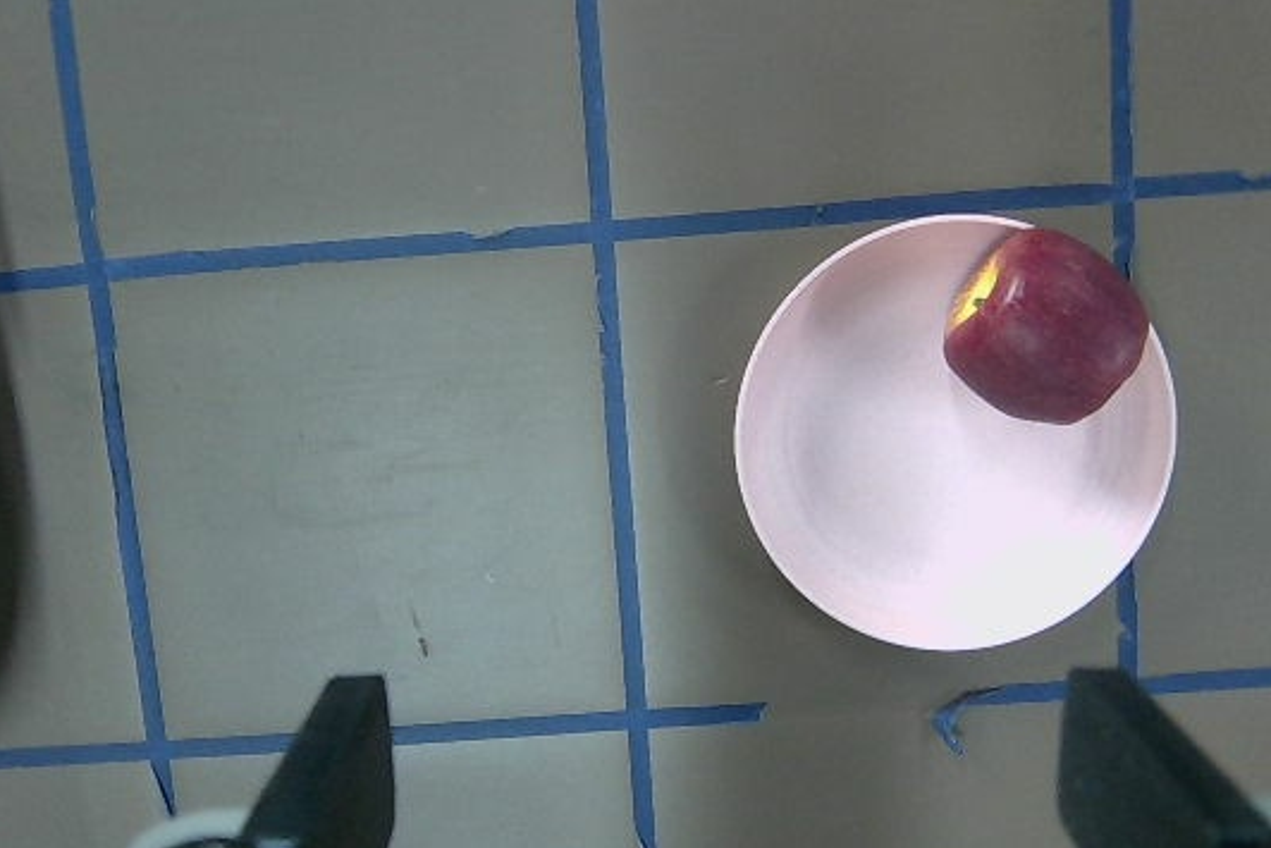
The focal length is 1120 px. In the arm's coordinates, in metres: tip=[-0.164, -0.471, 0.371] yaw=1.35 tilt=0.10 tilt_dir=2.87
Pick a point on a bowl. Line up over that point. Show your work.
Bowl: pixel (940, 519)
Spot straight below the gripper: (682, 429)
Error right in the image ≈ 0.120 m
Error up in the image ≈ -0.044 m
Image right, in the arm's axes = (cos(yaw), sin(yaw)) = (cos(1.35), sin(1.35)) = (0.219, 0.976)
Image up, in the arm's axes = (-sin(yaw), cos(yaw)) = (-0.976, 0.219)
Move = error right × image right + error up × image up = 0.120 × (0.219, 0.976) + (-0.044) × (-0.976, 0.219) = (0.069, 0.107) m
Goal = tip + move = (-0.164, -0.471) + (0.069, 0.107) = (-0.095, -0.364) m
Distance to move = √(0.069² + 0.107²) = 0.127 m
Lined up before moving (within 0.02 m)? 0.127 ≥ 0.02, so no
